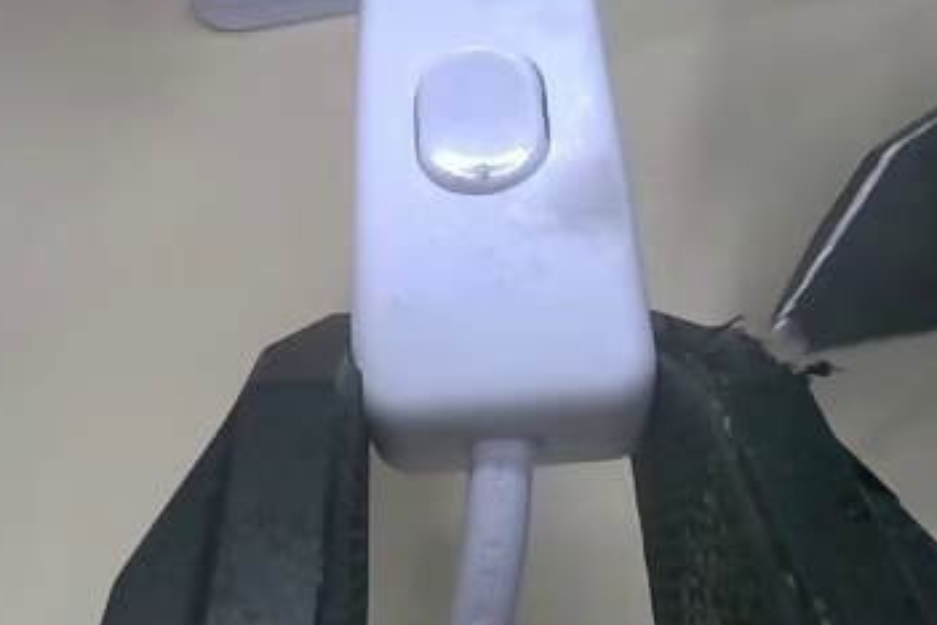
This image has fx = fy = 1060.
How far is the switch from me, looking through this camera? Tell me briefly.
Answer:
Roughly 8.8cm.
Could you tell me the width of the switch? Tell me briefly.
Answer:
It measures about 1.1cm.
